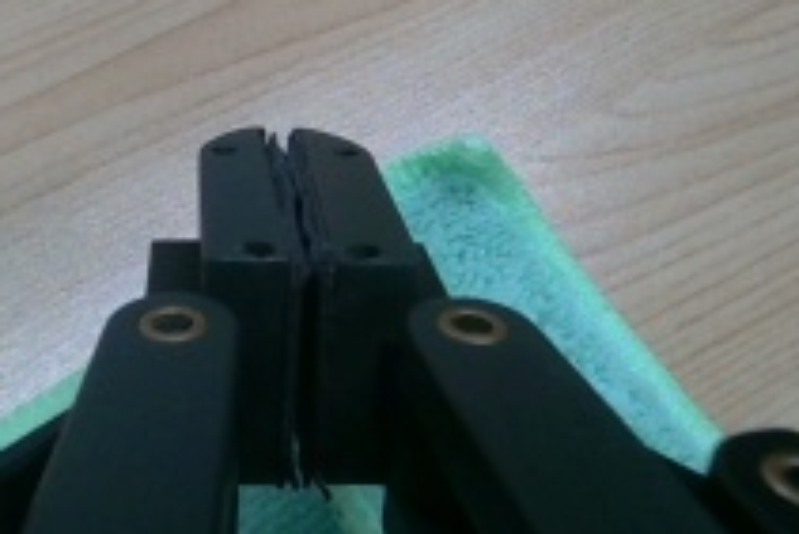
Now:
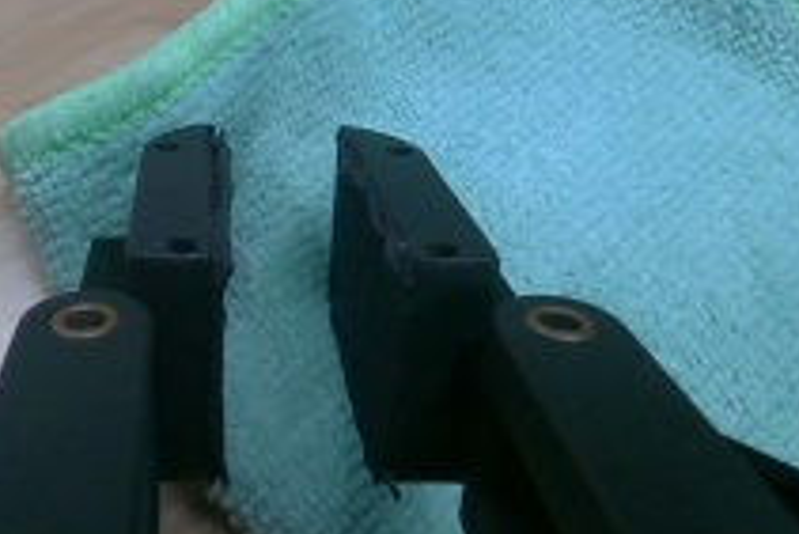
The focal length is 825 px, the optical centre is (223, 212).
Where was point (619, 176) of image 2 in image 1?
hidden
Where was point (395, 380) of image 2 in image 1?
on the gripper
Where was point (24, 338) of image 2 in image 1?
on the gripper
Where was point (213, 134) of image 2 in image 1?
on the gripper
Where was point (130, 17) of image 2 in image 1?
hidden
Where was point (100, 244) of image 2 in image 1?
on the gripper
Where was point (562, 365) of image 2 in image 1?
on the gripper
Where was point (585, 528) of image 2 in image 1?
on the gripper
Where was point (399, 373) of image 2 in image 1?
on the gripper
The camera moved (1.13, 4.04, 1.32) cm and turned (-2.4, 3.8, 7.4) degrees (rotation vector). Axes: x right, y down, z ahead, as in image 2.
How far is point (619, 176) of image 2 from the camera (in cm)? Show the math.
In image 1: hidden, so can't triangulate
Estimated depth ≈ 11.5 cm
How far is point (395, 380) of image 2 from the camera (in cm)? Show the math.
In image 1: it moves with the camera, so can't triangulate
Estimated depth ≈ 7.9 cm
